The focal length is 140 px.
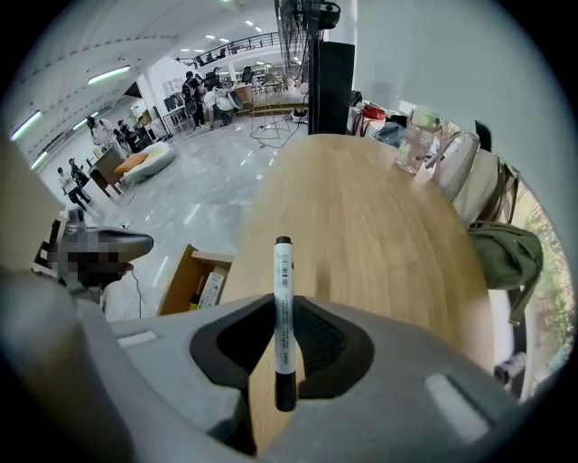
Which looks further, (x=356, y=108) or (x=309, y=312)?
(x=356, y=108)

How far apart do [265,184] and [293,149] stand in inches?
7.45

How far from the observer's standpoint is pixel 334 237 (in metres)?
0.201

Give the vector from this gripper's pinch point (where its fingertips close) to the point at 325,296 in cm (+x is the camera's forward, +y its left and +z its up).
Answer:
(4.8, -5.6, -3.1)

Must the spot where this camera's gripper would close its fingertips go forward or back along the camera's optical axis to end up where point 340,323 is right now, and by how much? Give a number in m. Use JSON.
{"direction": "back", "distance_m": 0.042}

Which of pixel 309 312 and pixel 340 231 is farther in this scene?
pixel 340 231

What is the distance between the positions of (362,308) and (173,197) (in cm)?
157.3

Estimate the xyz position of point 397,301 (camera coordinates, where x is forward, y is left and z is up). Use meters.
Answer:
(0.136, -0.147, -0.097)

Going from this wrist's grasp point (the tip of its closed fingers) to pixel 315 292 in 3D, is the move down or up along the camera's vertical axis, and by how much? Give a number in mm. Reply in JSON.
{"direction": "down", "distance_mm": 27}

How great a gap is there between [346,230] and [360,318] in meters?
0.159

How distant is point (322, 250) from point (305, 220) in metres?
0.060

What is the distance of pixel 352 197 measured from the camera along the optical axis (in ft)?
0.818

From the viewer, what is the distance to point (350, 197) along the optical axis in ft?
0.817

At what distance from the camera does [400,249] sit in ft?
0.584

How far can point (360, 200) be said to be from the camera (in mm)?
243

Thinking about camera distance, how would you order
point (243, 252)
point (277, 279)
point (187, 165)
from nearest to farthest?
point (277, 279), point (243, 252), point (187, 165)

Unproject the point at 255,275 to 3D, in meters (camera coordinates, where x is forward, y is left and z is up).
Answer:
(0.178, 0.042, -0.065)

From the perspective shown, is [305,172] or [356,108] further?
[356,108]

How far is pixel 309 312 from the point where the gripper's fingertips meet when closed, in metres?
0.032

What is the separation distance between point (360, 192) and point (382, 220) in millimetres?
77

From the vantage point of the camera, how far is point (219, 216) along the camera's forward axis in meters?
0.872

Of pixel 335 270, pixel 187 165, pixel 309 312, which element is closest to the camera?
pixel 309 312

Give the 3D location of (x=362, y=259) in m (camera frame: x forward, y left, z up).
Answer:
(0.176, -0.109, -0.046)

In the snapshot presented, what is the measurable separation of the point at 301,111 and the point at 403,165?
8.950 feet

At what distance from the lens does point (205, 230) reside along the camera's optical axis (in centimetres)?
81.6

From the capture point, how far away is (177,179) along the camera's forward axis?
1.300 meters

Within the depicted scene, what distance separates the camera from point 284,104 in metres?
2.583
